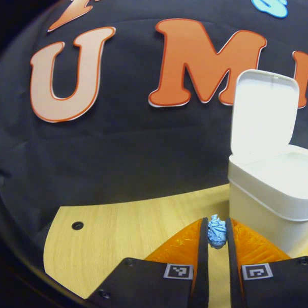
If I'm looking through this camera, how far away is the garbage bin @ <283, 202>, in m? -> I'd estimate 0.157 m.
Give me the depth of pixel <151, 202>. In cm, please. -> It's 63.7 cm away.
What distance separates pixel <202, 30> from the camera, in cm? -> 33.2 cm from the camera.
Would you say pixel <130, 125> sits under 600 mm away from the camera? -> yep
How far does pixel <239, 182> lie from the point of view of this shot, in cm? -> Pixel <239, 182> sits about 26.4 cm away.
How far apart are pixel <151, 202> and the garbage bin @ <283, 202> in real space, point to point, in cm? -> That's roughly 53.4 cm.
